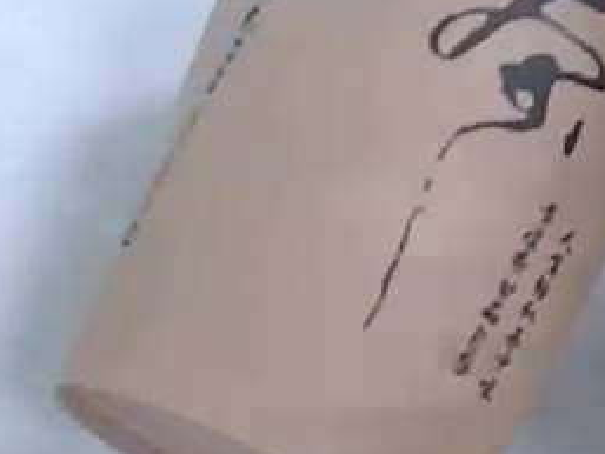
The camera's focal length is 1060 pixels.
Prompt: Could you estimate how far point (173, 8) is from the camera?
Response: I'd say 21.0 centimeters.

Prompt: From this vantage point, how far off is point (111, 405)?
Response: It's 11.7 centimeters away.

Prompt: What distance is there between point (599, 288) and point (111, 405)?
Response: Around 9.3 centimeters, point to point.

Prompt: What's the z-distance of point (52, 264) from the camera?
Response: It's roughly 18.1 centimeters from the lens.

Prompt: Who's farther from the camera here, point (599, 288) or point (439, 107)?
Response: My answer is point (599, 288).

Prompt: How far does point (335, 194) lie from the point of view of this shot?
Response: Somewhere near 11.3 centimeters.

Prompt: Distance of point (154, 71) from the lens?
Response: Approximately 20.2 centimeters.

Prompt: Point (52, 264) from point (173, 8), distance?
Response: It's about 5.9 centimeters.

